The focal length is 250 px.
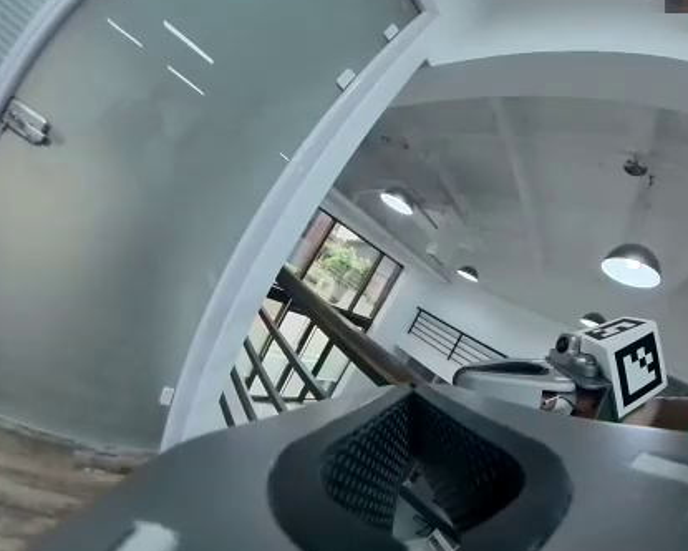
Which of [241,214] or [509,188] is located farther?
[509,188]

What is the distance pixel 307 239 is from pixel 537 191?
13.741 ft

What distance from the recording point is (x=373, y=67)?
2.674 feet

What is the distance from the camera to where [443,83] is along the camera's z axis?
96.6 cm

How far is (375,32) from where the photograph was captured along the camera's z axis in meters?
0.77

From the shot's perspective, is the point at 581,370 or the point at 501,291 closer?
the point at 581,370

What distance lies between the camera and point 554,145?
1897 mm

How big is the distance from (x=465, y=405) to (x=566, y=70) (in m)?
1.15

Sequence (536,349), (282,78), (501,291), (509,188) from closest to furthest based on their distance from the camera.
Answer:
1. (282,78)
2. (509,188)
3. (536,349)
4. (501,291)

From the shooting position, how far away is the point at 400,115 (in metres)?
3.15

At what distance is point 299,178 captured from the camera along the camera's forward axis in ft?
2.83

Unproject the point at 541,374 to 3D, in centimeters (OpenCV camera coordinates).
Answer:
(18.1, 10.0, 18.3)

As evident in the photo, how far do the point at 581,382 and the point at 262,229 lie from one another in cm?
90.2

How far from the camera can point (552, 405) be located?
148mm

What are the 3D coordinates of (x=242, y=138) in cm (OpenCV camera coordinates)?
(-34.2, -42.5, 75.0)

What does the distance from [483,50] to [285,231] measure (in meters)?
1.11

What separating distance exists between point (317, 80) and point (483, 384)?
101.3cm

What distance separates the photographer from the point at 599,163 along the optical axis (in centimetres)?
162.0

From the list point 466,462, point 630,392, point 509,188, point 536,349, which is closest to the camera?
point 466,462

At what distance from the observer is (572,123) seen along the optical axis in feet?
5.00

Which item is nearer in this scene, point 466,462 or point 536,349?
point 466,462

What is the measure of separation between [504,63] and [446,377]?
661.4 centimetres

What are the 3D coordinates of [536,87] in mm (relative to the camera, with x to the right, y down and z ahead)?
(725, -774, 648)
